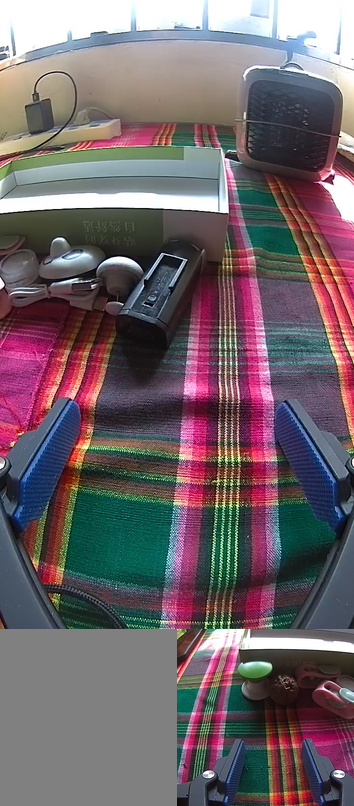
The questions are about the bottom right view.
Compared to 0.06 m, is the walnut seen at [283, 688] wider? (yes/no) no
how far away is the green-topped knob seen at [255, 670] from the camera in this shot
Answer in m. about 0.147 m
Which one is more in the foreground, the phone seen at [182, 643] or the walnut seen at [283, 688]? the walnut
